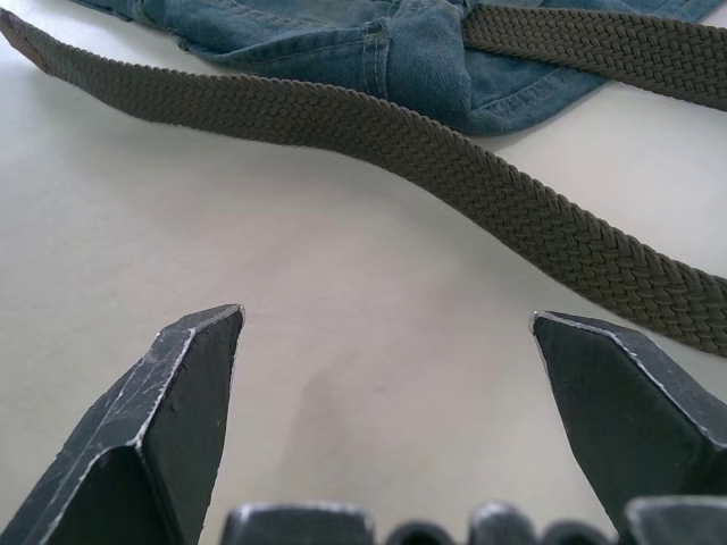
camera depth of the spot at pixel (543, 246):
15.5 centimetres
the spot at pixel (374, 198) range from camera:
18.0 centimetres
camera range gap the spot at pixel (307, 99) over the spot at pixel (677, 323):
4.8 centimetres
the spot at pixel (412, 269) camera distance:
15.8 centimetres
the spot at pixel (708, 72) distance to camera:
19.5 centimetres
